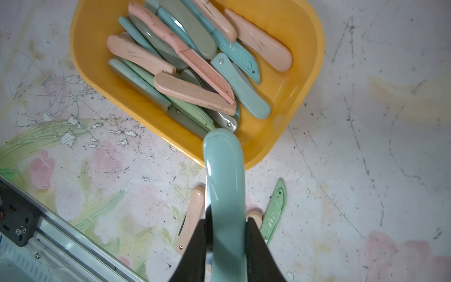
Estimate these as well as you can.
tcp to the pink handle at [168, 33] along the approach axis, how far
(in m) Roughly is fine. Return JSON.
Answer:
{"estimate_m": 0.16}
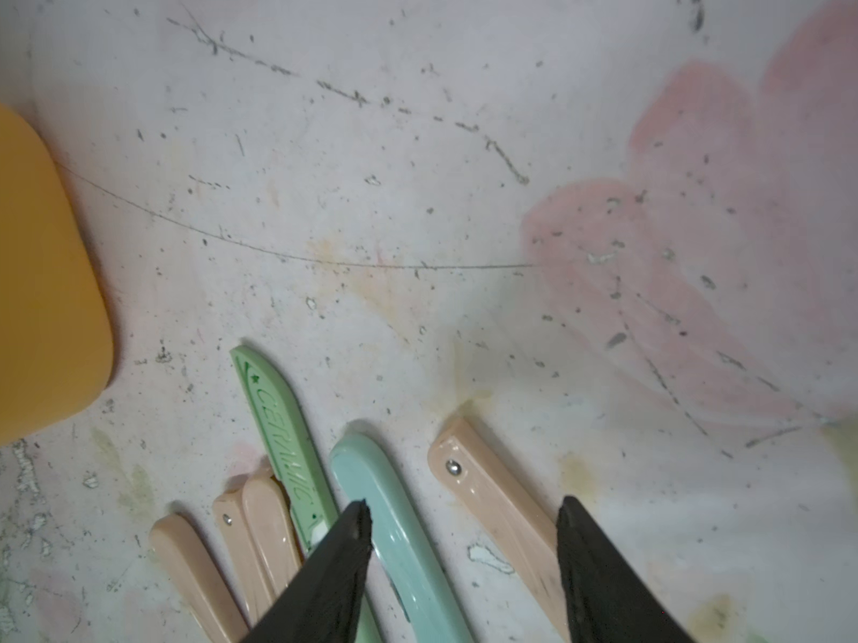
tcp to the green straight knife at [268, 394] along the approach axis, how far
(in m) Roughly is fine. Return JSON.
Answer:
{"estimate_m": 0.06}
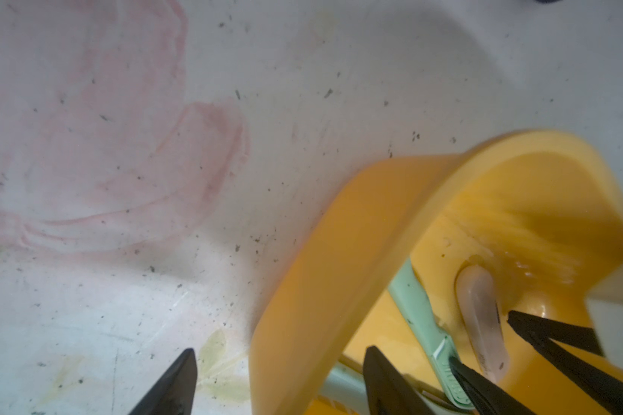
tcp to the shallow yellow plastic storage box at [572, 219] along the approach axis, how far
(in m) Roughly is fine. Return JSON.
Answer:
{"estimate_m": 0.03}
